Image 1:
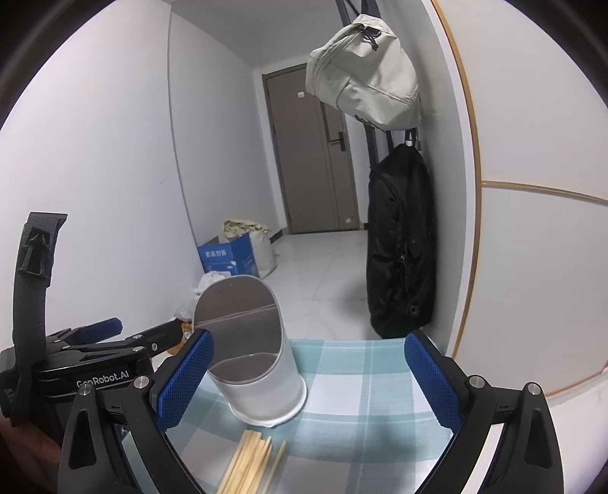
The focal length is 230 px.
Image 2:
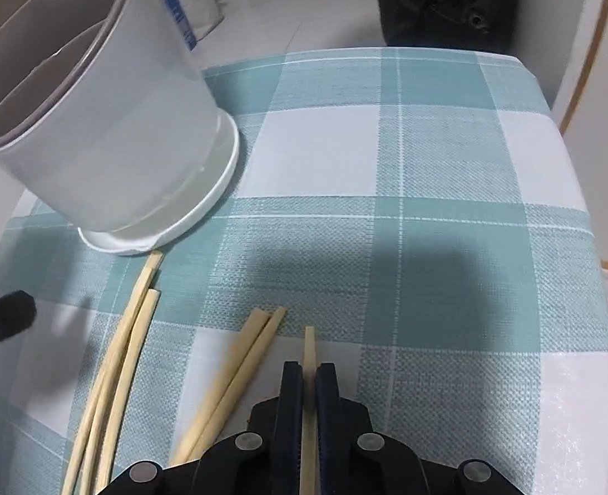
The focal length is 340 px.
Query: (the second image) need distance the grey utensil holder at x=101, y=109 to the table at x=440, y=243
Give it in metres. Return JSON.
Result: {"answer_m": 0.15}
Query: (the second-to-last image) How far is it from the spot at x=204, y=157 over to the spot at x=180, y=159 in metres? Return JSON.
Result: {"answer_m": 0.25}
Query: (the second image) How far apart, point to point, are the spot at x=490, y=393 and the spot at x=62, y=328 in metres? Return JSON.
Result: {"answer_m": 0.23}
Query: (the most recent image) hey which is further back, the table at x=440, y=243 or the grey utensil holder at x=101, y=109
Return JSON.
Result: {"answer": "table"}
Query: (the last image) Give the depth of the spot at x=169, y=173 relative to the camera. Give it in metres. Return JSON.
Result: {"answer_m": 0.15}
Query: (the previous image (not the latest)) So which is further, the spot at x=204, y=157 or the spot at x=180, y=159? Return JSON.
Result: {"answer": "spot at x=204, y=157"}
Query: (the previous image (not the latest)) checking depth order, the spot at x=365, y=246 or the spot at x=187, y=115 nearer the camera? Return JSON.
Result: {"answer": "spot at x=187, y=115"}
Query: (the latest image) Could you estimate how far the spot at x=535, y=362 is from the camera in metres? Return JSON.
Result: {"answer_m": 0.11}
